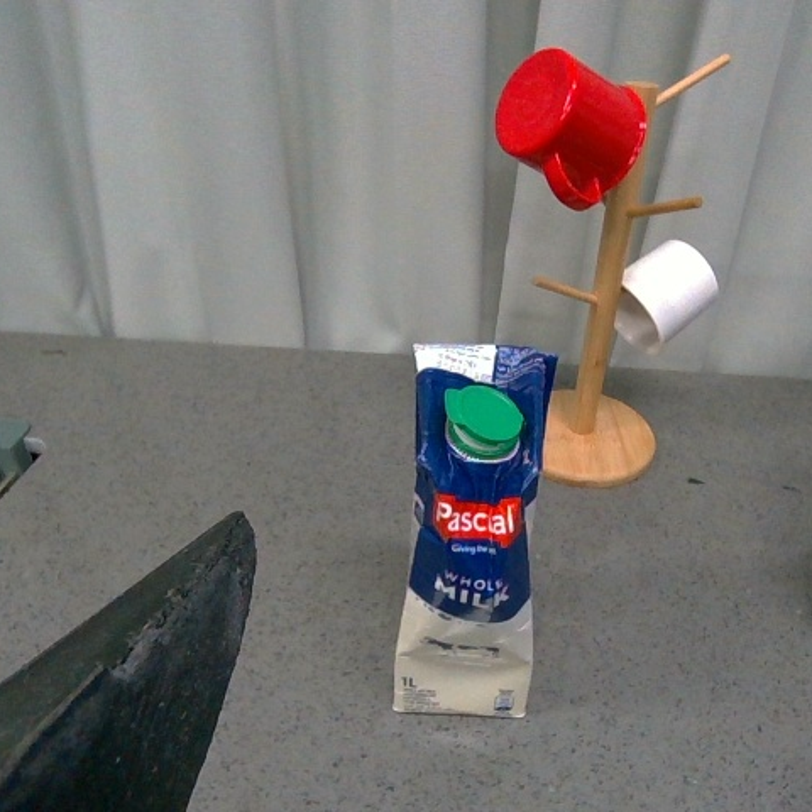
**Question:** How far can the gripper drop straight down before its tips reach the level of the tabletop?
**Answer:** 0.279 metres

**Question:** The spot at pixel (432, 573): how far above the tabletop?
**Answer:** 0.128 metres

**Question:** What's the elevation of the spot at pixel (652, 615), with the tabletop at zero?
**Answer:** 0.000 metres

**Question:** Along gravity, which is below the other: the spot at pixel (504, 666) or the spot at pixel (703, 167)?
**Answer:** The spot at pixel (504, 666)

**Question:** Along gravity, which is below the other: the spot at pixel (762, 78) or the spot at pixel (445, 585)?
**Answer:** The spot at pixel (445, 585)

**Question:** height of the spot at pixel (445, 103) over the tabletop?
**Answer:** 0.250 metres

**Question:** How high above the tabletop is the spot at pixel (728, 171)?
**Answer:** 0.211 metres

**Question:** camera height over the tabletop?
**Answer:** 0.350 metres

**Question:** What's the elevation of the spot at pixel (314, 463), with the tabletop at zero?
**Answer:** 0.000 metres

